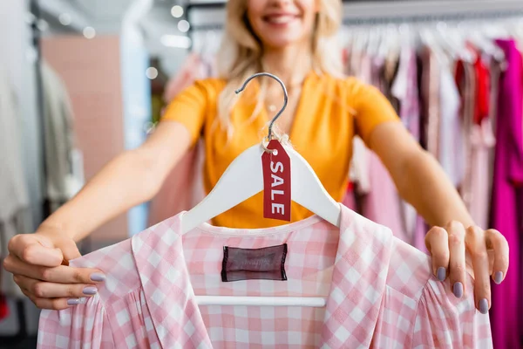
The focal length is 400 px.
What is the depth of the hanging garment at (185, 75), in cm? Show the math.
Endpoints: (164, 97), (210, 66)
Physical size ~ 20.7 cm
Size in the image = sqrt((210 - 164)**2 + (97 - 66)**2) = 55 px
Distance = focal length * physical size / size in the image = 400 * 20.7 / 55 = 150.5 cm
